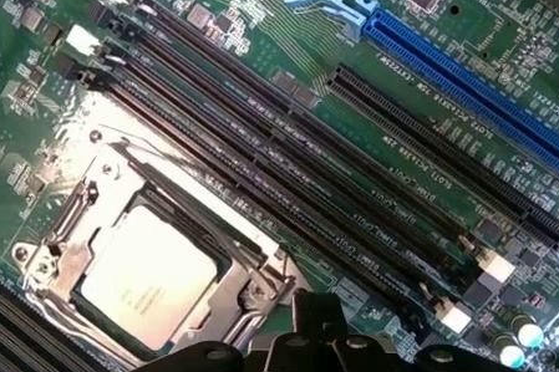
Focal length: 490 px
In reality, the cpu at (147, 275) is 3.8 cm wide.
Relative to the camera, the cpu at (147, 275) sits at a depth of 17.4 cm.
